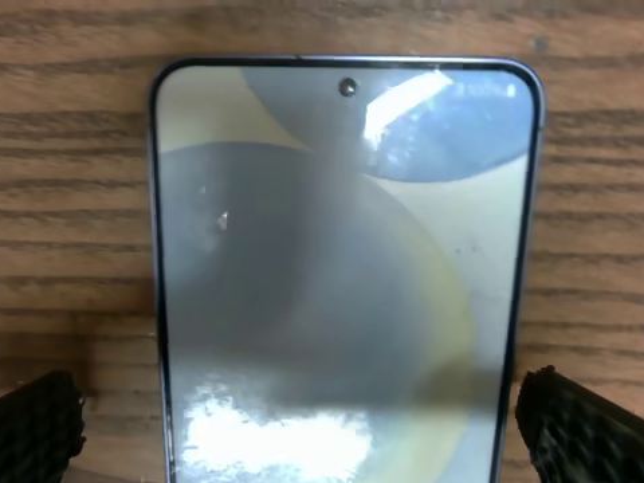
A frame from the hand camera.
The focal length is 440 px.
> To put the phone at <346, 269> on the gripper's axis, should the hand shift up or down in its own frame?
up
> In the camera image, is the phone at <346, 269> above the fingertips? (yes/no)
yes
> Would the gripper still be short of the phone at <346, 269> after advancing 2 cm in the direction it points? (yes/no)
no
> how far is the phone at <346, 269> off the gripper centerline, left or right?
right 1.2 cm
